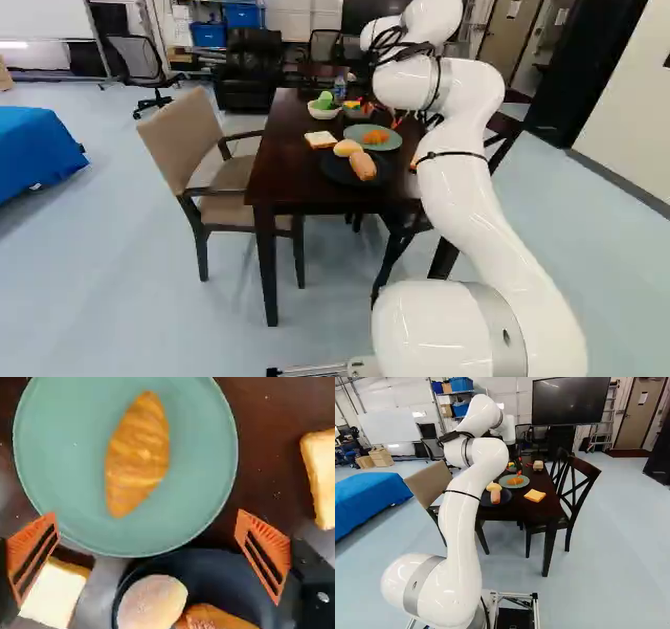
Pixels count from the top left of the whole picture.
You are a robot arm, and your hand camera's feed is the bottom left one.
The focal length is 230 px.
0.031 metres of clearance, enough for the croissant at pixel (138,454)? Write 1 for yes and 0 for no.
0
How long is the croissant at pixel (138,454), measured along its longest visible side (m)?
0.119
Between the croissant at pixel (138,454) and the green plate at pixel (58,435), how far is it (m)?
0.101
